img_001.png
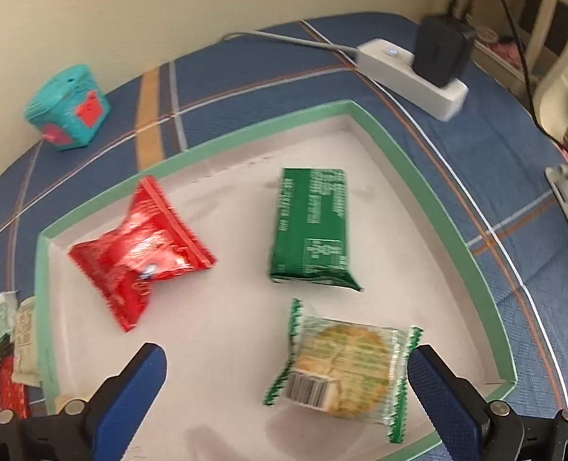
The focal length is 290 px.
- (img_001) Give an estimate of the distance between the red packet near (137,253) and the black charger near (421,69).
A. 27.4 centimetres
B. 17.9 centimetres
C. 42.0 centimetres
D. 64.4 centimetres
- A
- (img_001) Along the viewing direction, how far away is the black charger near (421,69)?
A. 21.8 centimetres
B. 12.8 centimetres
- A
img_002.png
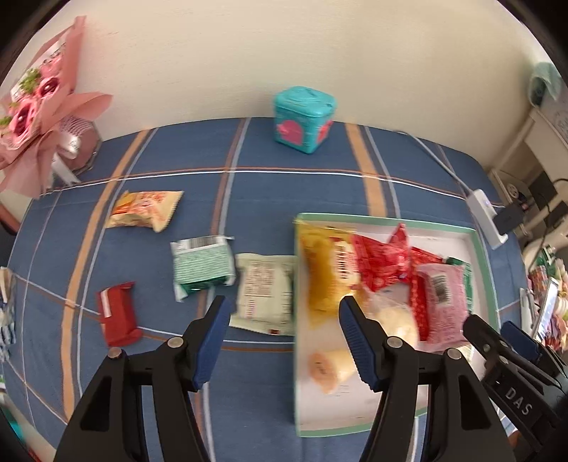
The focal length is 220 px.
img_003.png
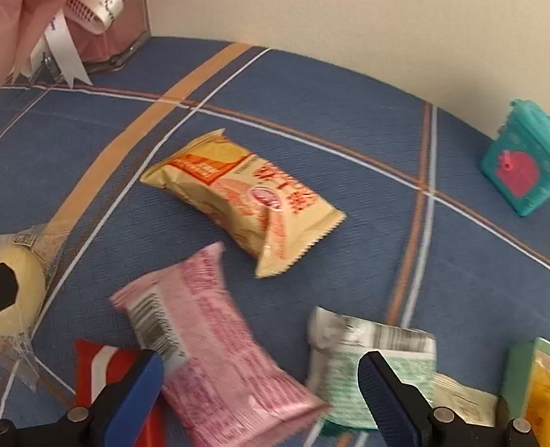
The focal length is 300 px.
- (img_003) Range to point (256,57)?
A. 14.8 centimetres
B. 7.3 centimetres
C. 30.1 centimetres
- C
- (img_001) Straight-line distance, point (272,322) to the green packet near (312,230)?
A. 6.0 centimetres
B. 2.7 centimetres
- A
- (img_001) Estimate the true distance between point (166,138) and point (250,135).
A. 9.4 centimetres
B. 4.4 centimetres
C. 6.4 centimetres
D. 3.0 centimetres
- A
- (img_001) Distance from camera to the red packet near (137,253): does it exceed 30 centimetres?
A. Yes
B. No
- B
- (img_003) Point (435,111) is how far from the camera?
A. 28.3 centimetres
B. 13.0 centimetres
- A
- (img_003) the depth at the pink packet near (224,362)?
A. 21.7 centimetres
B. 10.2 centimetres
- B
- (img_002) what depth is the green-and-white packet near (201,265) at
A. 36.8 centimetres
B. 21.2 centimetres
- B
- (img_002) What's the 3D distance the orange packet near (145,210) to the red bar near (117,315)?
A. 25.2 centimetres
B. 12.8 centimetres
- B
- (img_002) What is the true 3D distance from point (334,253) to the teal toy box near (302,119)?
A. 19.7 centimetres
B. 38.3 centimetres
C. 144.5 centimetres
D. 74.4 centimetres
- A
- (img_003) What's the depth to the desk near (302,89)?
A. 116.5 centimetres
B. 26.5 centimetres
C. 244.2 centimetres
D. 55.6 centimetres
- B
